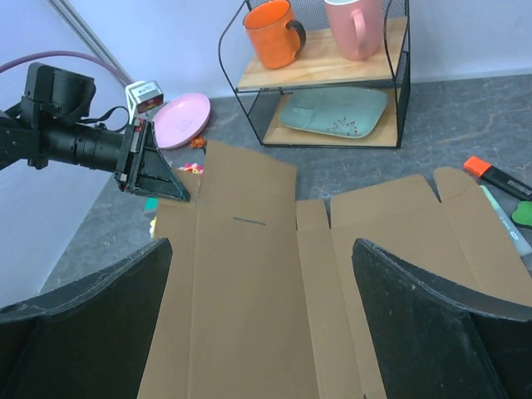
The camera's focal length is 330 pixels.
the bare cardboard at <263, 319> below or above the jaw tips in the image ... Below.
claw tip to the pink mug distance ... 42.0cm.
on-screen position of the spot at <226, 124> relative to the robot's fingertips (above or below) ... Above.
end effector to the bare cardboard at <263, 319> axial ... 9.0cm.
